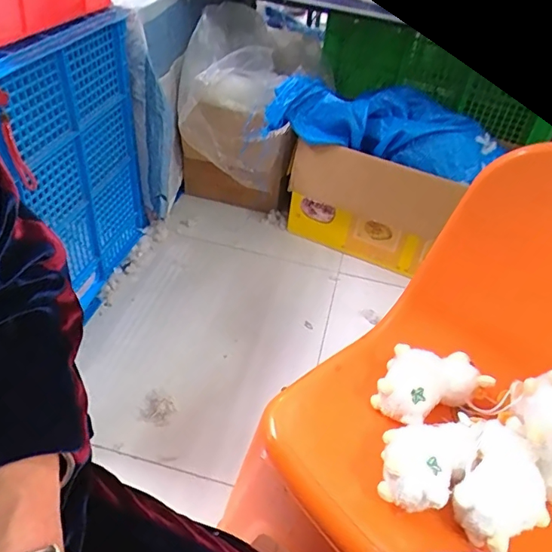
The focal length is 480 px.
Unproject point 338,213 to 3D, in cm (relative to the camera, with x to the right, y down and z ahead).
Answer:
(15.3, -15.3, 117.0)

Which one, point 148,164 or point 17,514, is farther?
point 148,164

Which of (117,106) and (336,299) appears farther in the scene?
(336,299)

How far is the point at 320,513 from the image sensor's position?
0.454m

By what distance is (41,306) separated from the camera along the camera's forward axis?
33.9 centimetres

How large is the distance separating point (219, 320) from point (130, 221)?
32.0 cm

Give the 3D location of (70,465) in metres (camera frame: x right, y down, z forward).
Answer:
(-0.130, 0.120, 0.305)

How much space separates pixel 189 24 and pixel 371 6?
1.399 ft

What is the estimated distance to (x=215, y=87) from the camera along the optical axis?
3.813 ft

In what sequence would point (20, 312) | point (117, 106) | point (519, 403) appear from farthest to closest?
point (117, 106) > point (519, 403) > point (20, 312)

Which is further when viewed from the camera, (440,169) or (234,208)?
(234,208)

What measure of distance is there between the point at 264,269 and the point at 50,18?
0.664 metres

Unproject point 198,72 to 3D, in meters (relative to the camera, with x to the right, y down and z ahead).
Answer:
(-0.171, -0.451, 1.062)

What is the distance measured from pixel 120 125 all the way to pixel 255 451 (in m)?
0.755

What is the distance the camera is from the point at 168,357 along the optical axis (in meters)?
0.965

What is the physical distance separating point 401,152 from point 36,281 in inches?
35.30

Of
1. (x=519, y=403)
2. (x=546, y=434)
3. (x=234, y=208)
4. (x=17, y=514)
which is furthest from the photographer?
(x=234, y=208)

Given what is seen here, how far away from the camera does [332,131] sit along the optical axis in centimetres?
105.6

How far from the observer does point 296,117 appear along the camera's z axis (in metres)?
1.083

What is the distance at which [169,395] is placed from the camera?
88.7 cm

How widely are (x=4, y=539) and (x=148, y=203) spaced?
997mm

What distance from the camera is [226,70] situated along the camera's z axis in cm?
103.8

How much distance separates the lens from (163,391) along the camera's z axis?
2.915 feet
